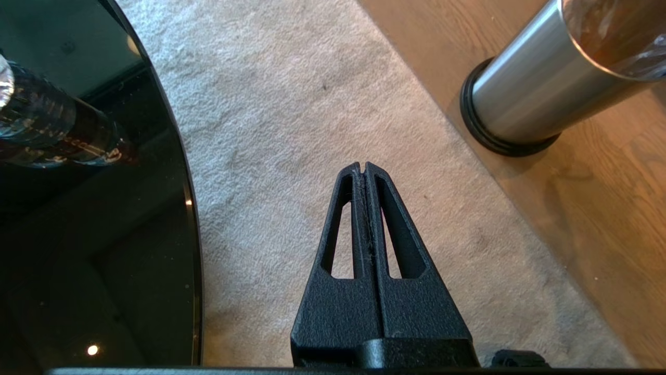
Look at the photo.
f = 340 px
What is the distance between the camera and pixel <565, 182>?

0.720 meters

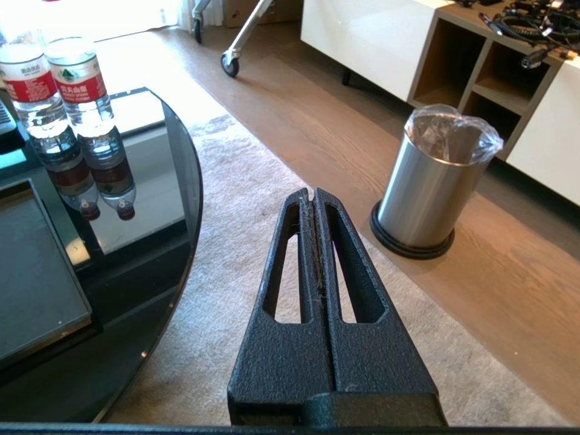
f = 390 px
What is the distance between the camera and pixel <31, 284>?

0.368 meters

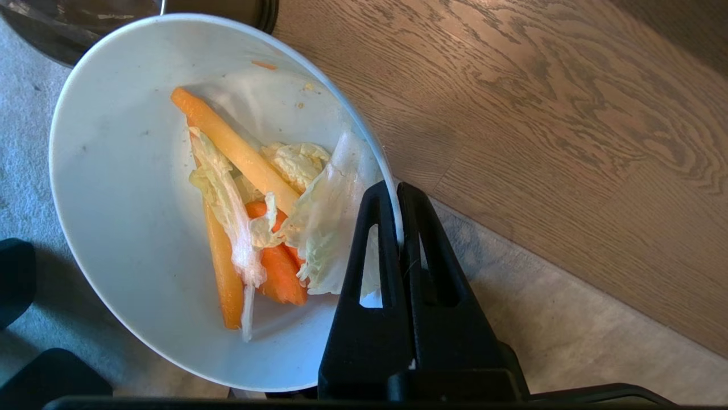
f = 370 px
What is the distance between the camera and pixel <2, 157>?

0.785 meters

